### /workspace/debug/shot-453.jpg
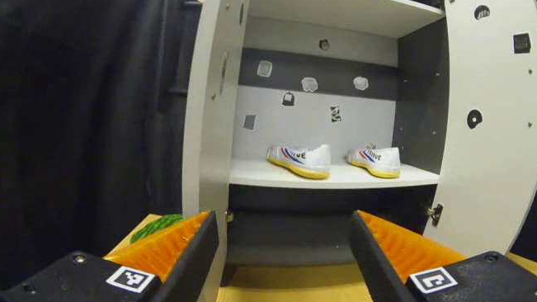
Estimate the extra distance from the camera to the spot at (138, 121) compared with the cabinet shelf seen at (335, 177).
41 cm.
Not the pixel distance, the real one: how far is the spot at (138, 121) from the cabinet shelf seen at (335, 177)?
78 cm.
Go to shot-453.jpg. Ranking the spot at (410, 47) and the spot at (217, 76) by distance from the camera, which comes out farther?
The spot at (410, 47).
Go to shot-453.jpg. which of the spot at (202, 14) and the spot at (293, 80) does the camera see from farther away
The spot at (293, 80).
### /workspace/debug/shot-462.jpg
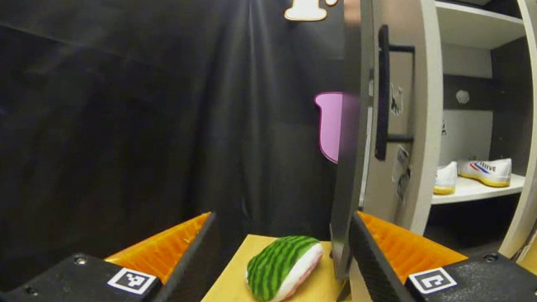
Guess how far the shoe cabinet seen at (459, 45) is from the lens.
59 cm.
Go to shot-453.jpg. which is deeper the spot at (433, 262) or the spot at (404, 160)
The spot at (404, 160).
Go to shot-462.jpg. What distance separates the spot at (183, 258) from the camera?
10 cm.
